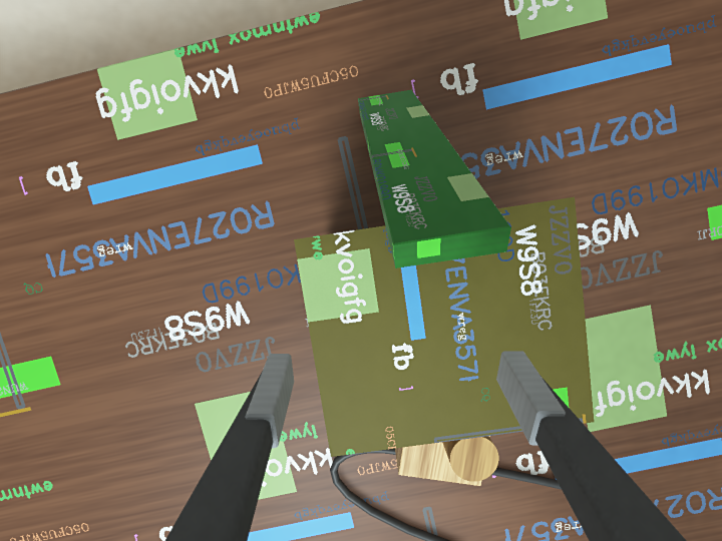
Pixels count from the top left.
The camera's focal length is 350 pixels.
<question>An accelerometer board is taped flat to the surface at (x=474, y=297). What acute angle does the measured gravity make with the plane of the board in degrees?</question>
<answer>about 90 deg</answer>
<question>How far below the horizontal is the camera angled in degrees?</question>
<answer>about 84 deg</answer>
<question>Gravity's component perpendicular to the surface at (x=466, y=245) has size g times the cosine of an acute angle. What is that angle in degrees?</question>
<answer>about 35 deg</answer>
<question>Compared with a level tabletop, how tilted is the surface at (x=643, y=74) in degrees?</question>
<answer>about 0 deg</answer>
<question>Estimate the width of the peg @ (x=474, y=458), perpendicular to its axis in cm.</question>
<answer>about 3.0 centimeters</answer>
